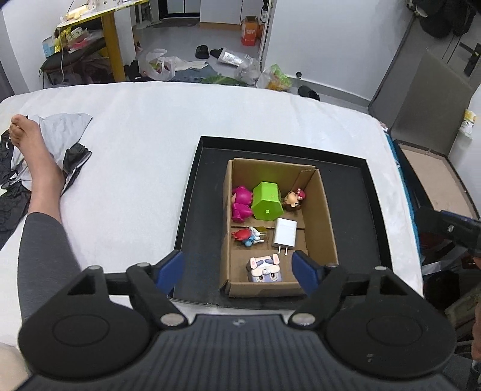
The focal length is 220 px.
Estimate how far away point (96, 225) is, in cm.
38.3
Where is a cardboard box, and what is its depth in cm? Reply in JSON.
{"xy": [251, 23], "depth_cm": 163.3}
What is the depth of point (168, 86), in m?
0.631
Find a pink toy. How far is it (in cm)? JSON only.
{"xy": [241, 196], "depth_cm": 39.4}
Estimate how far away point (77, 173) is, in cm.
44.4
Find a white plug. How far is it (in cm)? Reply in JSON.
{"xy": [284, 231], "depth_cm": 38.0}
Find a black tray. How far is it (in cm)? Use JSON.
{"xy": [356, 216], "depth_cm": 45.1}
